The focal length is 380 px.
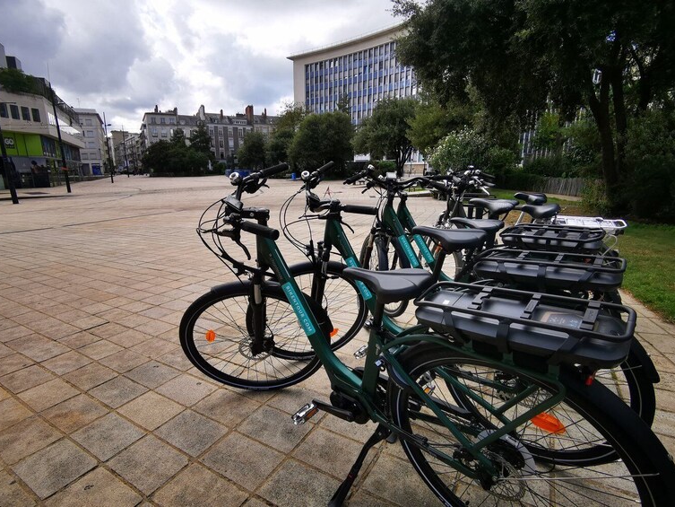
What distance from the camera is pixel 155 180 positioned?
5084 cm

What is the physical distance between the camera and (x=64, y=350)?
3.20 metres

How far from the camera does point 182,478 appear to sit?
1881 mm

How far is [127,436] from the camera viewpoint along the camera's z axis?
2182 mm

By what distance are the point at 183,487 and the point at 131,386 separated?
1120mm

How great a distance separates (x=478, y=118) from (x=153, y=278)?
1227 centimetres

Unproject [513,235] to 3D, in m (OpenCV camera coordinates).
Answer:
(1.09, -0.11, 2.38)

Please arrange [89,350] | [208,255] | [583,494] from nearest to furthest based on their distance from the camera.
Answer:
[583,494]
[89,350]
[208,255]

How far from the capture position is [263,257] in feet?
7.54

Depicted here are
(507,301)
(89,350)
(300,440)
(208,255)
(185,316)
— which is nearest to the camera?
(507,301)

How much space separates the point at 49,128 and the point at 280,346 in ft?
148

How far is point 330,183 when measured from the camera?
34.4 metres

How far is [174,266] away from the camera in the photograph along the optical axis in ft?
19.2

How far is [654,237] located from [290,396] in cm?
844

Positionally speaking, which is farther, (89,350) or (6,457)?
(89,350)

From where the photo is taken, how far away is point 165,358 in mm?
3051

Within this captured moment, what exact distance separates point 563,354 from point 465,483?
104 cm

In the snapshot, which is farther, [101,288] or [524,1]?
[524,1]

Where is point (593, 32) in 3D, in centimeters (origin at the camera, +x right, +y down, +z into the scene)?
(467, -402, 701)

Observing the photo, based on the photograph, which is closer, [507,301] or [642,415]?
[507,301]

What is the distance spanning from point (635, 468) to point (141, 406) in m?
2.53

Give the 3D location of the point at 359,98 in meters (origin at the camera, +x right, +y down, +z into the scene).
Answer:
(4.45, -32.26, 79.93)

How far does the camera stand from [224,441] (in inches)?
83.8
